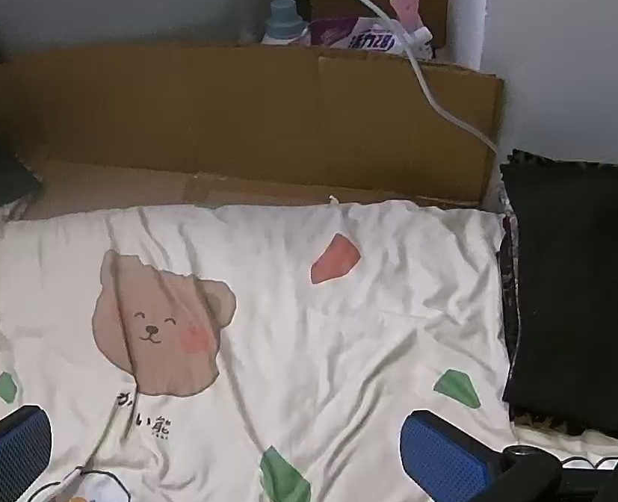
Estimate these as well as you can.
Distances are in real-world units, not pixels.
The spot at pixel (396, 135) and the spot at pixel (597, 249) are 29.9 centimetres apart.
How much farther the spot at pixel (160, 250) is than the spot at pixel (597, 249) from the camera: 14.7 centimetres.
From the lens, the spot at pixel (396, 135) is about 72.3 centimetres away.
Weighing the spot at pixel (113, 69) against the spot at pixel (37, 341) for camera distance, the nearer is the spot at pixel (37, 341).
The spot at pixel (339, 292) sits 67.1 centimetres from the camera.
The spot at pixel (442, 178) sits 75.3 centimetres from the camera.
